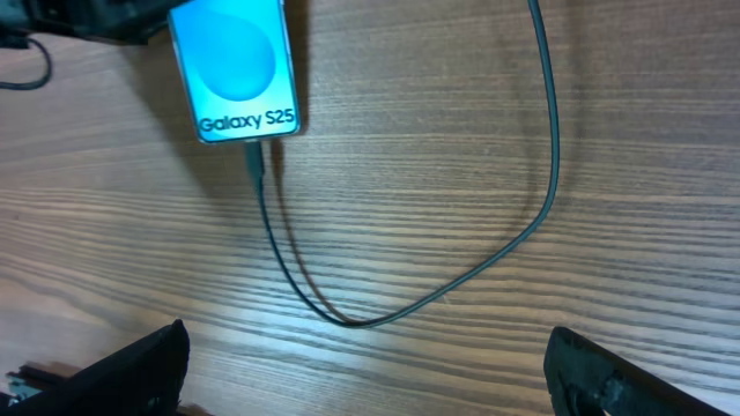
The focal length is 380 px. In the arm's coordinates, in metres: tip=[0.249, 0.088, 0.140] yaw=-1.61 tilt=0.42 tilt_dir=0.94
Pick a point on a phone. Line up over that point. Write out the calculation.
Phone: at (229, 32)
Going straight down, the gripper lands at: (451, 217)
Gap right in the picture ≈ -0.134 m
Gap up in the picture ≈ 0.112 m
Picture right, in the arm's axes = (cos(yaw), sin(yaw)) = (cos(-1.61), sin(-1.61)) = (-0.039, -0.999)
Picture up, in the arm's axes = (-sin(yaw), cos(yaw)) = (0.999, -0.039)
Move = gap right × picture right + gap up × picture up = -0.134 × (-0.039, -0.999) + 0.112 × (0.999, -0.039) = (0.117, 0.129) m
New position = tip + move = (0.249, 0.088) + (0.117, 0.129) = (0.366, 0.217) m
Distance to move = √(0.117² + 0.129²) = 0.174 m
Lined up to begin with (within 0.02 m)? 0.174 ≥ 0.02, so no
